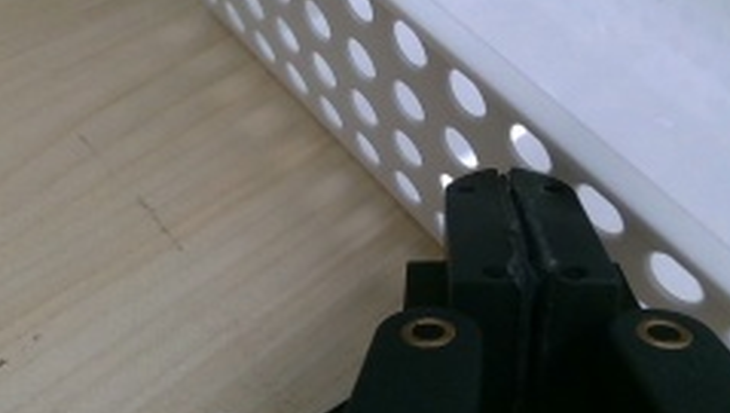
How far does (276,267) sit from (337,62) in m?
0.049

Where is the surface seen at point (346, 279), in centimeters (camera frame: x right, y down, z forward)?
(-0.4, 1.7, 15.5)

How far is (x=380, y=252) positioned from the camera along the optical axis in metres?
0.159

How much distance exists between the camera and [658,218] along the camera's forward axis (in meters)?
0.076

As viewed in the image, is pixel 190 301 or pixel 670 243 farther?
pixel 190 301

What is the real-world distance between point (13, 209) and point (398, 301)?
0.094 m

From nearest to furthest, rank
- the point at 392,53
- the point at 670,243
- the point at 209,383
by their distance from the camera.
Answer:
the point at 670,243 → the point at 392,53 → the point at 209,383

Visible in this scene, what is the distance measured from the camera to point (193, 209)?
0.166 meters

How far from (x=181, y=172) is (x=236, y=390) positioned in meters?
0.058

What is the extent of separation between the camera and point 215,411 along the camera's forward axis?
0.461 ft

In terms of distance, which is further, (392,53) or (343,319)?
(343,319)

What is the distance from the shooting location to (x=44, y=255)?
0.160 meters

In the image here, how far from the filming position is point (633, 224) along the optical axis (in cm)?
7.9

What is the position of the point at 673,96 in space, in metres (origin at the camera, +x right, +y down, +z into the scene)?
(0.090, -0.032, 0.183)

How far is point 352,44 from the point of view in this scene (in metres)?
0.129

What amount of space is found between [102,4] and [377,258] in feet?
0.388

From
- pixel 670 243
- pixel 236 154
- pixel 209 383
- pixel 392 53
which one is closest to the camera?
pixel 670 243

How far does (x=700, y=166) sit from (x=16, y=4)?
20.2 centimetres

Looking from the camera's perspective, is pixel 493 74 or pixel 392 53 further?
pixel 392 53

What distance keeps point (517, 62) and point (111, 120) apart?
113 mm

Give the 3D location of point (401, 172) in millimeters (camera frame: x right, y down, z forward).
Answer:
(9, -8, 155)

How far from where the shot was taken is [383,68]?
0.119 meters

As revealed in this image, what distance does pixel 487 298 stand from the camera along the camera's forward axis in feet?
0.244
